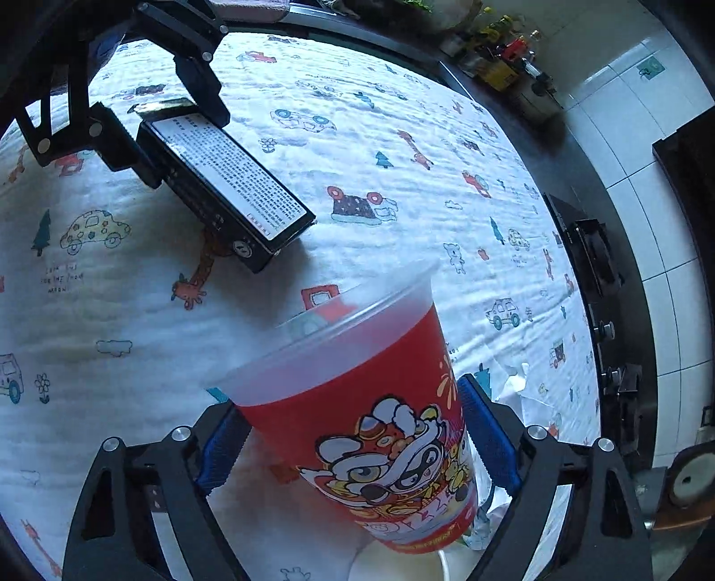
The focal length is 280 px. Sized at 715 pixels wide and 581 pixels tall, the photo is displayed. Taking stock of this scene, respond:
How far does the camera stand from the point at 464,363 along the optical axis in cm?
17.9

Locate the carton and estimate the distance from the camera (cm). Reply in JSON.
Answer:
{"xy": [228, 183], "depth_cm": 10.6}

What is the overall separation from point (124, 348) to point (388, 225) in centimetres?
17.6

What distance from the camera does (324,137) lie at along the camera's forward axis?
0.185 metres

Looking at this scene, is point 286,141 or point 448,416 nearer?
point 448,416

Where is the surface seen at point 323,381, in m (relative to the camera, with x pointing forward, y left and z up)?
(0.063, 0.008, -0.018)

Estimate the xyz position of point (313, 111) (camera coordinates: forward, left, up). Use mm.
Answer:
(190, 37, 163)

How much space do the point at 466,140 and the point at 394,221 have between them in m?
0.232

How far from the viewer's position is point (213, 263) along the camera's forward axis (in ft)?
0.412

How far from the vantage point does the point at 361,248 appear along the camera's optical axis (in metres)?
0.168

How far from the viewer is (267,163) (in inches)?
6.13

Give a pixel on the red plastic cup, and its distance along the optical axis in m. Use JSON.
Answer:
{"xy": [380, 438], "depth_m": 0.069}

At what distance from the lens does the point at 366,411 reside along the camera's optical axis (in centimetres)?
6.7

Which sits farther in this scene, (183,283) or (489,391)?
(489,391)

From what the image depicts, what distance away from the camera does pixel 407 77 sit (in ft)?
0.990

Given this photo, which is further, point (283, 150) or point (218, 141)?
point (283, 150)

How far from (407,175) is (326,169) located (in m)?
0.075

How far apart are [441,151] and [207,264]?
0.256 metres

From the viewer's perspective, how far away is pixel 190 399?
103 millimetres
